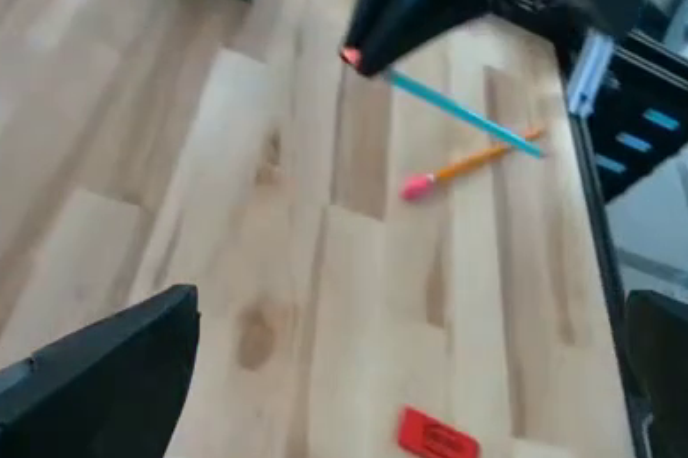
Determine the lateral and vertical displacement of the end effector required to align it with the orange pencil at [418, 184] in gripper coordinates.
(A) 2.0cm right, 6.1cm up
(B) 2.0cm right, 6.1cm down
B
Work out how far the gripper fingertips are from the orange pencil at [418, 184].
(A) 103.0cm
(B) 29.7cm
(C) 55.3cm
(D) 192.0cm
B
